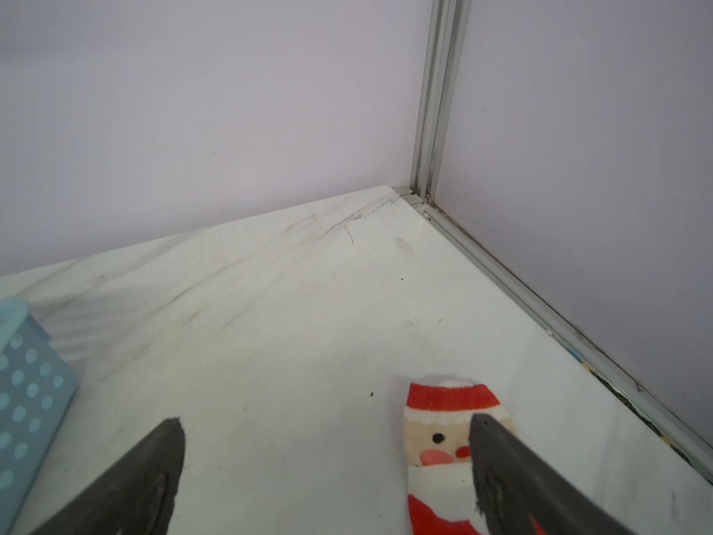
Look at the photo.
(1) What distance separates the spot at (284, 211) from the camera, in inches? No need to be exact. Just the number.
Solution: 16
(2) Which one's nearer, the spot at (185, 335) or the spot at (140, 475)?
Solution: spot at (140, 475)
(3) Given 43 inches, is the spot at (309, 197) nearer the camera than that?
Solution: Yes.
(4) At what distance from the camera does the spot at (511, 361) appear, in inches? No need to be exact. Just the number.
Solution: 10
